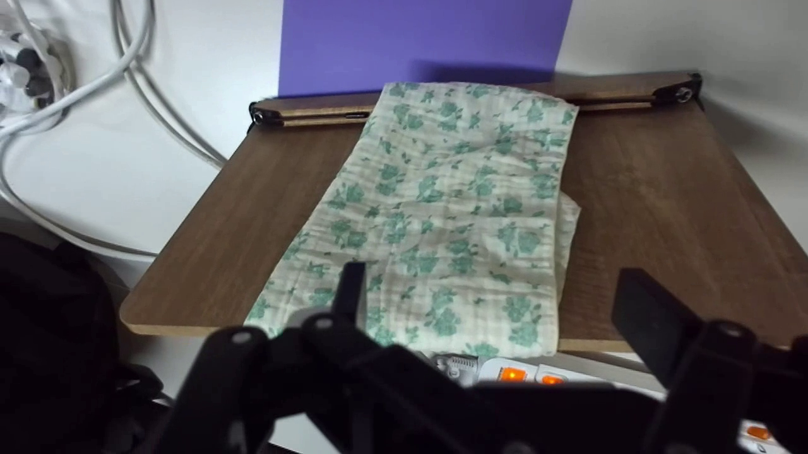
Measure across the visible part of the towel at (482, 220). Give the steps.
Physical size ≈ 16.2 cm
Edges: (318, 203), (574, 230)
Apparent size = √((574 − 318)² + (230 − 203)²) = 257 px
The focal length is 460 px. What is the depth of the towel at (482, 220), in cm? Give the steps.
Depth = focal length × physical size / apparent size = 460 × 16.2 / 257 = 29.0 cm
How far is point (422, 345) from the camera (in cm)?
24.2
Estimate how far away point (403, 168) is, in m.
0.336
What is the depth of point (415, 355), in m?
0.096
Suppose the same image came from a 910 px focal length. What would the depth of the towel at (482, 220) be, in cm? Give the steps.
Depth = focal length × physical size / apparent size = 910 × 16.2 / 257 = 57.4 cm
